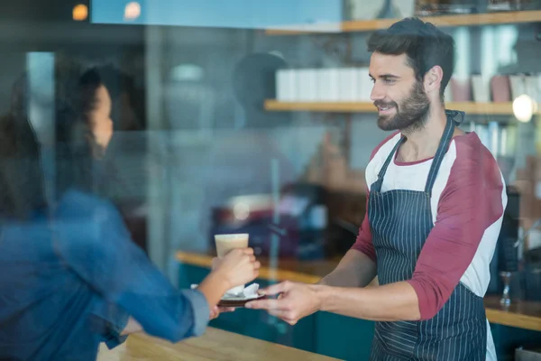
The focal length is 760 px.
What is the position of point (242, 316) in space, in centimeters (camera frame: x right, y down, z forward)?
(-9, 43, 244)

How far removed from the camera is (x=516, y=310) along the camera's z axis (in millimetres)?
2105

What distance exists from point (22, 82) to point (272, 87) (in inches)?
74.0

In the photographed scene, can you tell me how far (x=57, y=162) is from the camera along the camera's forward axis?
1473mm

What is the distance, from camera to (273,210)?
3639 millimetres

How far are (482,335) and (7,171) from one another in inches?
40.1

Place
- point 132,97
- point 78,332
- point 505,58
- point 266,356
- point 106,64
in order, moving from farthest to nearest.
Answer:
point 132,97 > point 505,58 > point 106,64 > point 266,356 > point 78,332

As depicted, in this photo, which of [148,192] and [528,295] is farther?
[148,192]

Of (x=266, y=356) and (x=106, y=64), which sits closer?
(x=266, y=356)

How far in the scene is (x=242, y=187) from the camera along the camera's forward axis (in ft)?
14.2

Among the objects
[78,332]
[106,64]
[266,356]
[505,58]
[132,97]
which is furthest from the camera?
[132,97]

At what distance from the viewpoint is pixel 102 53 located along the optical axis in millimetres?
2045

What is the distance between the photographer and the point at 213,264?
151 cm

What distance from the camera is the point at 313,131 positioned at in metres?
3.73

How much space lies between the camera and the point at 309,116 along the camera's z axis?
366 cm

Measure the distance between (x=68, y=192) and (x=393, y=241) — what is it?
673mm

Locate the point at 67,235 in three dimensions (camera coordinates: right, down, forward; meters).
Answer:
(-0.36, 0.10, 1.34)

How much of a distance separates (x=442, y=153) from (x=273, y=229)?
6.01ft

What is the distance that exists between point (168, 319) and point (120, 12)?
1069mm

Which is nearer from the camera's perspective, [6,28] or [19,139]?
[19,139]

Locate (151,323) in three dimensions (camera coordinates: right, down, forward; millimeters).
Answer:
(-198, 237, 1269)

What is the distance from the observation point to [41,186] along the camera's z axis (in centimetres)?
143

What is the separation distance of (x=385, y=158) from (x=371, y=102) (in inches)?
42.2
